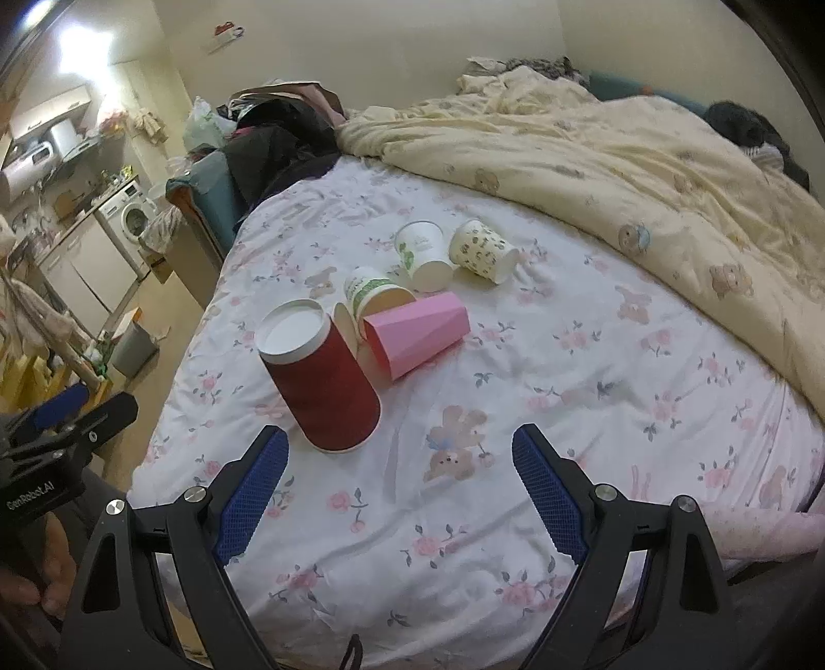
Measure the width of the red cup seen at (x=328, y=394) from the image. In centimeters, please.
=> It's about 6.5 centimetres across.
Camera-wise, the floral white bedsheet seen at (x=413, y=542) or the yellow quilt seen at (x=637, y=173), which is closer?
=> That would be the floral white bedsheet.
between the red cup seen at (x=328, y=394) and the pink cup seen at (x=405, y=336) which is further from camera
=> The pink cup lies farther out.
